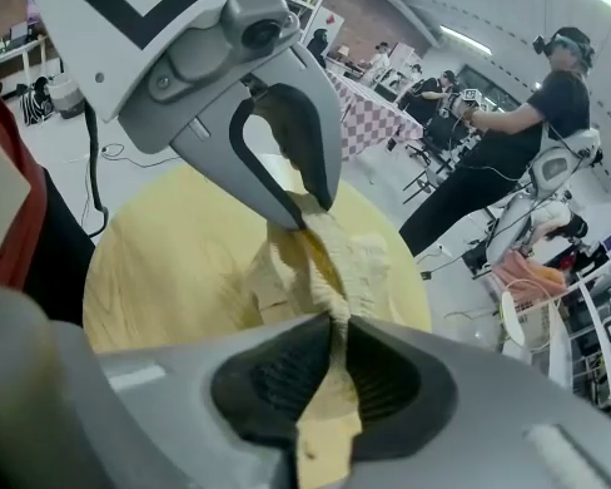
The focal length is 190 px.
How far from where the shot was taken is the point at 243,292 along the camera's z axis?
256 mm

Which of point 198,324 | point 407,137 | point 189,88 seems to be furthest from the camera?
point 407,137

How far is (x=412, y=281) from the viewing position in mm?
389

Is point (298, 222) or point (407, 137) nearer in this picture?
point (298, 222)

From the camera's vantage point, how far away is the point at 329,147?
0.115m

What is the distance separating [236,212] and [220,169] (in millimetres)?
229

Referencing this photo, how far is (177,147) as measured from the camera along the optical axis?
0.084m

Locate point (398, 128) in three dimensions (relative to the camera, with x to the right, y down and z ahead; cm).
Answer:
(79.6, -101.7, 132.6)

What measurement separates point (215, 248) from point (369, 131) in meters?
1.490

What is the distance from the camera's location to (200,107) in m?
0.079

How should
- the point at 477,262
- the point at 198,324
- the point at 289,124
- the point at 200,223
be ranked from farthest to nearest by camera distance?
the point at 477,262 → the point at 200,223 → the point at 198,324 → the point at 289,124

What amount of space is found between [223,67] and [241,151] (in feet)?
0.153

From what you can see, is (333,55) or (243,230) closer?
(243,230)

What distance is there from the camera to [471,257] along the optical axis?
1.779 metres

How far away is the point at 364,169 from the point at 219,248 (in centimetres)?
217.4

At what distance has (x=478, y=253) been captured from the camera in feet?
5.595

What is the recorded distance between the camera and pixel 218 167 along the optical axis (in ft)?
0.312

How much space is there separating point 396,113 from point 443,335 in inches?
73.65

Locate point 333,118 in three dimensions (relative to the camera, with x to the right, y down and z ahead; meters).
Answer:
(0.016, -0.082, 0.105)

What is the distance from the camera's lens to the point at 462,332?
4.219 feet

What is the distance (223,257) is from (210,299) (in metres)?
0.061

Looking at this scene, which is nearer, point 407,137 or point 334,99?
point 334,99

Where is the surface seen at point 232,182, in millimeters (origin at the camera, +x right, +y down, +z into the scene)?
(-42, -34, 101)
